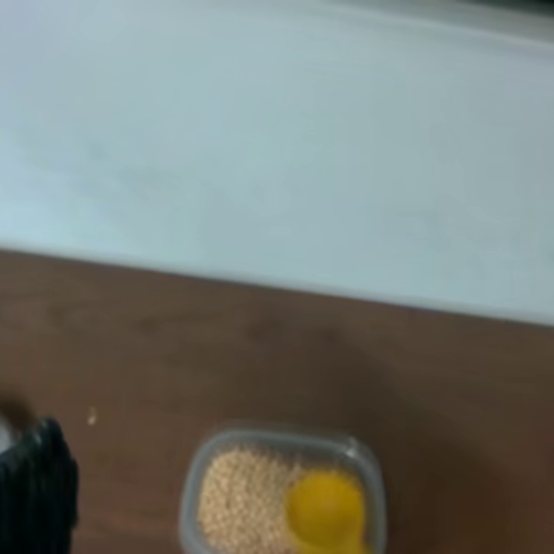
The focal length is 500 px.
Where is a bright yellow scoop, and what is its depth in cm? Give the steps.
Location: (327, 505)
Edges: (287, 512), (363, 512)
Span in the image = 363 − 287 = 76 px
Real span ≈ 6.2 cm
Depth = focal length × real span ÷ span in the image = 500 × 6.2 ÷ 76 = 40.8 cm
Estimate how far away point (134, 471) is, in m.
0.47
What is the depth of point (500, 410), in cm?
58.8
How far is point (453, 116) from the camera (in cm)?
54.0
